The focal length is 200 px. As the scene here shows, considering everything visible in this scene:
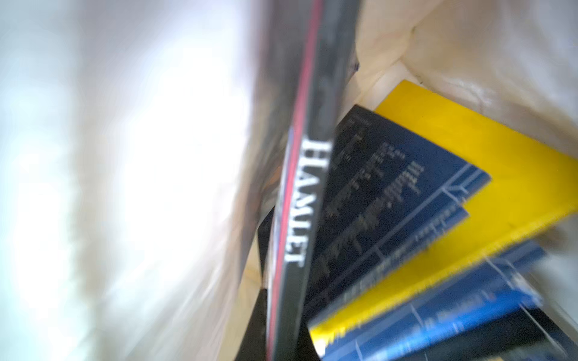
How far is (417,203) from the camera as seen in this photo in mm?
137

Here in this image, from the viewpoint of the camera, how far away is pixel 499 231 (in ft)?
0.357

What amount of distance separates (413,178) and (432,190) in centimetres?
1.5

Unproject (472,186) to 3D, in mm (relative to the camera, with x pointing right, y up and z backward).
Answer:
(114, -3, -119)

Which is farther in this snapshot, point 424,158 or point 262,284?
point 262,284

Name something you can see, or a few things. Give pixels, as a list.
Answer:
- HAMLET book [300,203]

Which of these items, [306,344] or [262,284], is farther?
[262,284]

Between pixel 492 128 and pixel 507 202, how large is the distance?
5.2 cm

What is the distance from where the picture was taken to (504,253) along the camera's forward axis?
115 mm

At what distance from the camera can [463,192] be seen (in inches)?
4.77

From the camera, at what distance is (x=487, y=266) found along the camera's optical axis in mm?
119

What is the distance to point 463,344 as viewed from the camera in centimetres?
13.5

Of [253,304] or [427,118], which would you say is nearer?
[427,118]

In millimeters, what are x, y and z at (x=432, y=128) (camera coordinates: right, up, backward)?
(123, 40, -162)

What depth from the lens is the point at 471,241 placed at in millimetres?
114

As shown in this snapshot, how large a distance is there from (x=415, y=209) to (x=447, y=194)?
19 mm

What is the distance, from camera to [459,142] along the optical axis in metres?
0.144
